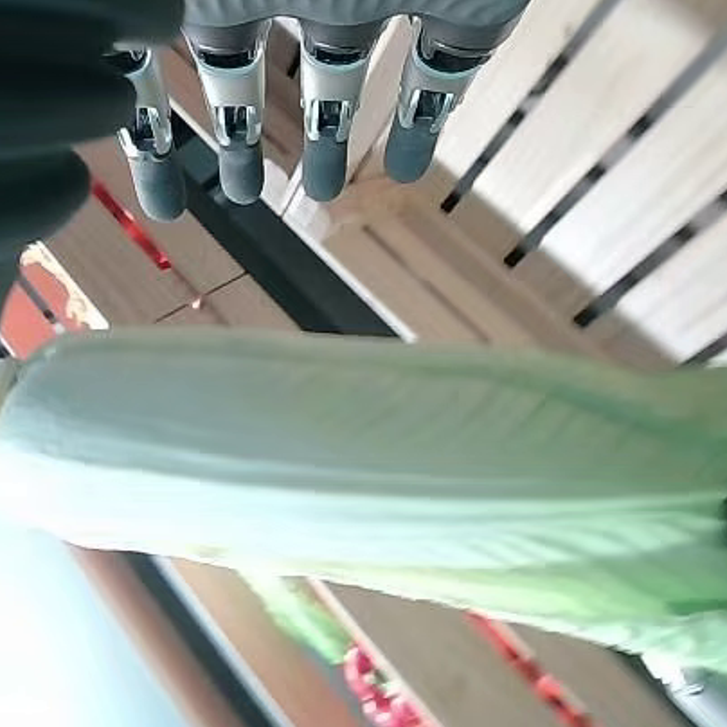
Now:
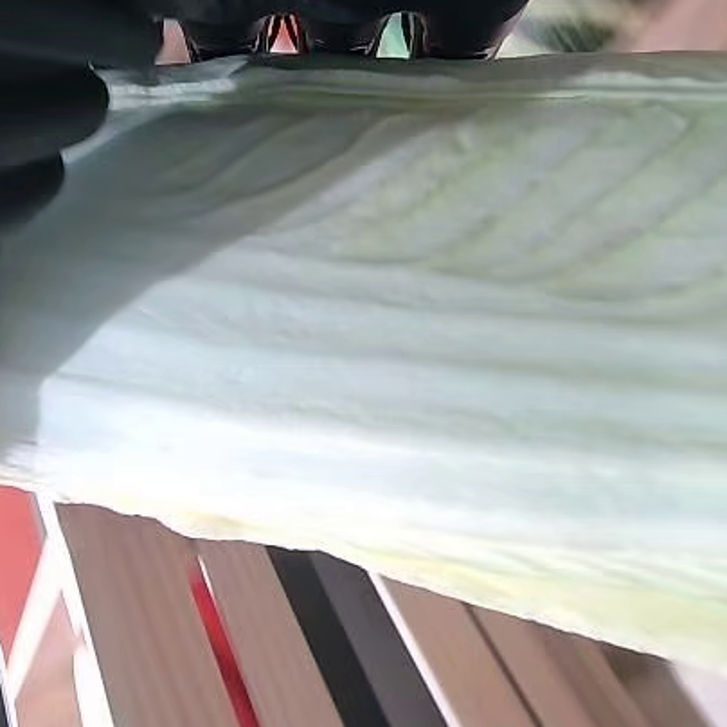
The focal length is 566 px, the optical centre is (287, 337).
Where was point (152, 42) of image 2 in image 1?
on the gripper
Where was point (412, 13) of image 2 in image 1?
on the gripper
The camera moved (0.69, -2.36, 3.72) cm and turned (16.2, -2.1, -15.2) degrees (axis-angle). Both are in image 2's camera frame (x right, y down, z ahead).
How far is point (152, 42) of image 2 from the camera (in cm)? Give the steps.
Same point in image 1: it moves with the camera, so can't triangulate
Depth by eye ≈ 6.2 cm
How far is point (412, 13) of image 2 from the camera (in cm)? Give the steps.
Same point in image 1: it moves with the camera, so can't triangulate
Depth by eye ≈ 8.3 cm
